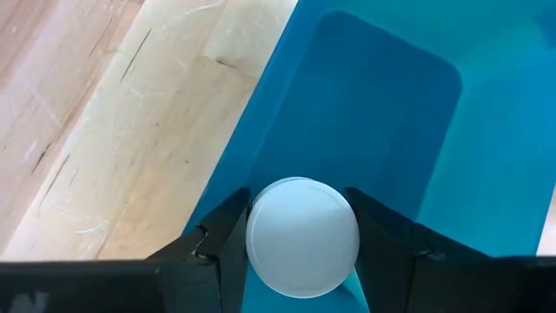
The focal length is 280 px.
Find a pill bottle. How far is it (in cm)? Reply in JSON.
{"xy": [301, 236], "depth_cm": 7.9}
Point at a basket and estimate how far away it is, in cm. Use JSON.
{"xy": [382, 130], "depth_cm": 17.8}
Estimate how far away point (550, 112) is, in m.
0.127
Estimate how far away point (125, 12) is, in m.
0.172
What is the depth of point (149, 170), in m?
0.162
